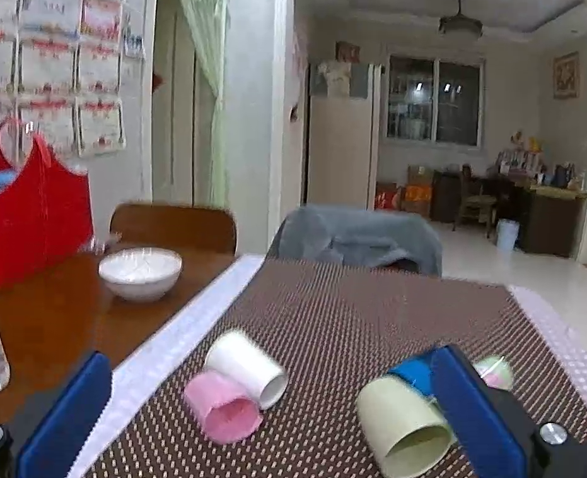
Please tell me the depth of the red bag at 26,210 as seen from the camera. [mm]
It's roughly 742 millimeters from the lens.
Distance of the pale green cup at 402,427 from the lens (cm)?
It's about 32.3 centimeters away.
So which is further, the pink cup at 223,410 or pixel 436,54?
It would be pixel 436,54.
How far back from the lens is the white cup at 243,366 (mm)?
About 441 millimeters.
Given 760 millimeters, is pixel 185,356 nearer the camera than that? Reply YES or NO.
YES
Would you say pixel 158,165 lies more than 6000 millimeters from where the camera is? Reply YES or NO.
NO
